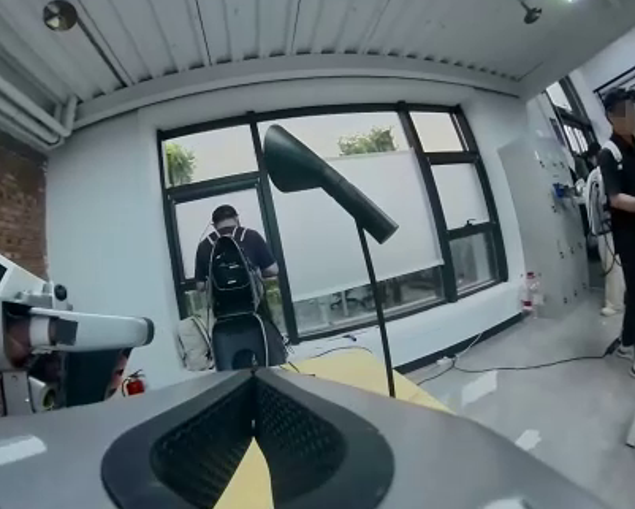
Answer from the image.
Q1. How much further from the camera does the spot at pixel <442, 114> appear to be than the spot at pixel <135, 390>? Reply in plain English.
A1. 1.51m more distance.

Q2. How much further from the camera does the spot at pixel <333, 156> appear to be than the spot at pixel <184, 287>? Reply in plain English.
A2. 0.50m more distance.

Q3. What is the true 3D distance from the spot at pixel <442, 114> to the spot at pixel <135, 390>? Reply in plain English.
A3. That's roughly 4.30m.

